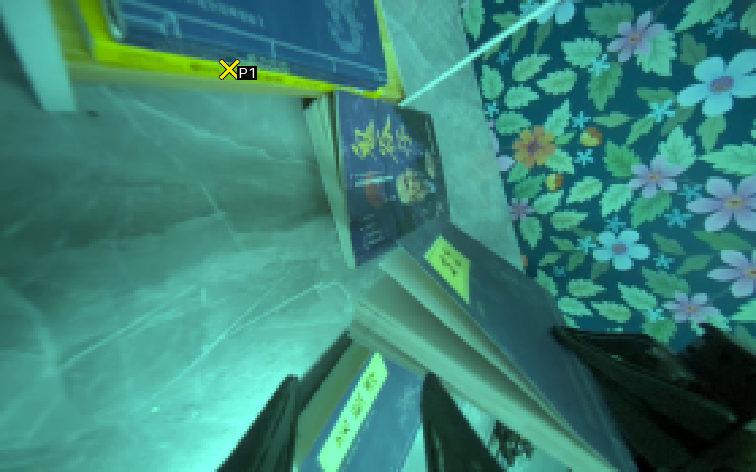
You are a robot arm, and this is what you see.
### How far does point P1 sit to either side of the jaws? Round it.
Left: 3 in.

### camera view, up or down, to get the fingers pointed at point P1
Up.

